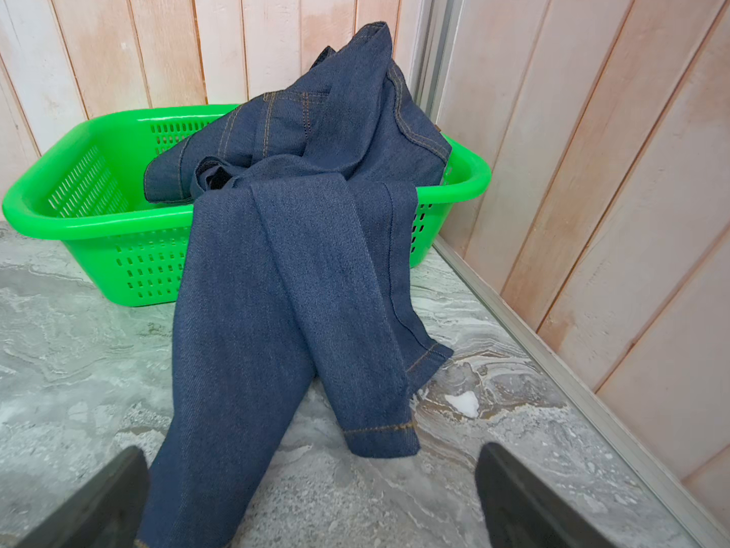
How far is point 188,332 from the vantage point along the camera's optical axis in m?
0.154

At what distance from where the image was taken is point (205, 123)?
386 mm

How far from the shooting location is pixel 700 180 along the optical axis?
25.8 centimetres

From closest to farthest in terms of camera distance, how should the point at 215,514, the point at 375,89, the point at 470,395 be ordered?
the point at 215,514 → the point at 470,395 → the point at 375,89

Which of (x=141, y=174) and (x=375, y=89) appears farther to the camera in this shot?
(x=141, y=174)

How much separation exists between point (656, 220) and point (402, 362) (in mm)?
226

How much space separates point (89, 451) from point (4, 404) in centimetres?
7.5

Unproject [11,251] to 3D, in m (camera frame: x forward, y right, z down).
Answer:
(0.295, -0.364, -0.022)

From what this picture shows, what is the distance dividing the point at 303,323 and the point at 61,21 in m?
0.402

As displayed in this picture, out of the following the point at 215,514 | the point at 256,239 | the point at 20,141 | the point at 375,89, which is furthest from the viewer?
the point at 20,141

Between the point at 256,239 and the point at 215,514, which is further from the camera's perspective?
the point at 256,239

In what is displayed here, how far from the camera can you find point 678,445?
0.285 meters

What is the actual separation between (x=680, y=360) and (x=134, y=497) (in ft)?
1.112

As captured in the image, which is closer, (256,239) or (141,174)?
(256,239)

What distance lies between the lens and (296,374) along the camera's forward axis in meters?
0.198

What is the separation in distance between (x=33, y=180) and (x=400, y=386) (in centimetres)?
28.7

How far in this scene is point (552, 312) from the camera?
0.365 m

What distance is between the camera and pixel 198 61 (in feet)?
1.205

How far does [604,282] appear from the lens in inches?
12.54

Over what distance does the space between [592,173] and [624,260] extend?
7.1cm

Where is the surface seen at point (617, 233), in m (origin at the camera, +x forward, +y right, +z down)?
(0.306, 0.194, -0.030)

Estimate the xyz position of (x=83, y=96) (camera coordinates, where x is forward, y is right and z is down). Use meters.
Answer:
(0.337, -0.320, -0.190)

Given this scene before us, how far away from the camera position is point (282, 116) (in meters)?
0.338
